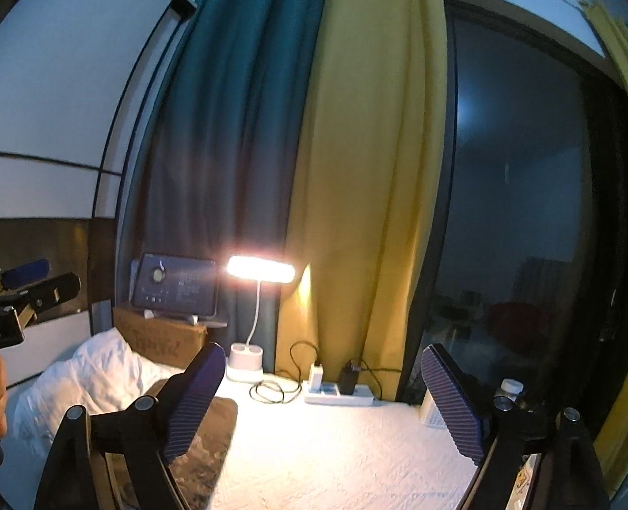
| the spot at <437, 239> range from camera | 61cm |
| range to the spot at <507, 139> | 56cm |
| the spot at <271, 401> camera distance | 59cm |
